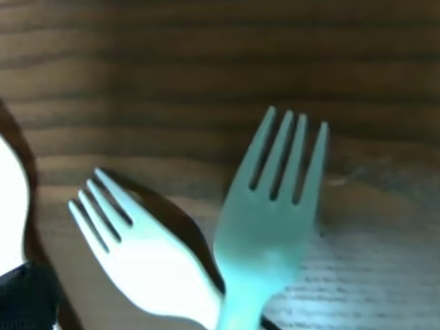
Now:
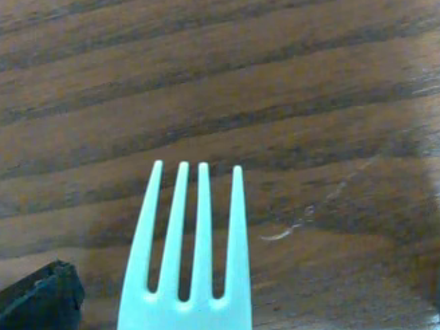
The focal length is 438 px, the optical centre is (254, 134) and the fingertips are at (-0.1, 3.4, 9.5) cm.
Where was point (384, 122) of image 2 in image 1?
[430, 120]
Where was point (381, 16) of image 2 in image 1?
out of view
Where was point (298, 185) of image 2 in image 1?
[358, 150]
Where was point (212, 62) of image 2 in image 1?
[317, 51]
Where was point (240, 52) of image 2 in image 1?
[338, 49]
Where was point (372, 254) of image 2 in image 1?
[399, 210]
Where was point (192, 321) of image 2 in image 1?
[275, 214]
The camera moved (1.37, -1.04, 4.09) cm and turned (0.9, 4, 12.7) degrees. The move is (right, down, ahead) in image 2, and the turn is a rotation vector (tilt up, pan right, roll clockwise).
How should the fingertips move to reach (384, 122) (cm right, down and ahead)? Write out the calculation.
Same point in image 1: (430, 120)
Lens distortion: small
Without the rotation = (430, 120) rotated by (-0.9, -4, -12.7) degrees = (389, 93)
Parallax in y = 93 - 122 = -29 px
Pixels from centre = 93 - 134 = -41 px
Depth = (focal length * move down - pixels from centre * move ahead) / parallax = (438 * (-1.04) - (-41) * 4.09) / (-29) = (-455.52 - (-167.69)) / (-29) = -287.83 / (-29) = 9.9 cm
Right of the camera = (x - centre x) * depth / focal length = (384 - 254) * 9.9 / 438 = 2.9 cm
Down from the camera = (y - centre y) * depth / focal length = (122 - 134) * 9.9 / 438 = -0.3 cm
Offset = (right, down, depth) - fingertips = (2.9, -0.3, 9.9) - (-0.1, 3.4, 9.5) = (3.0, -3.7, 0.4) cm
Would the fingertips close on that exact spot? no
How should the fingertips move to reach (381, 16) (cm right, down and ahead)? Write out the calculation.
Same point in image 1: out of view, so can't triangulate
Depth: about 9.3 cm
Right of the camera = (x - centre x) * depth / focal length = (381 - 254) * 9.3 / 438 = 2.7 cm
Down from the camera = (y - centre y) * depth / focal length = (16 - 134) * 9.3 / 438 = -2.5 cm
Offset = (right, down, depth) - fingertips = (2.7, -2.5, 9.3) - (-0.1, 3.4, 9.5) = (2.8, -5.9, -0.2) cm
Would the fingertips close on that exact spot? no
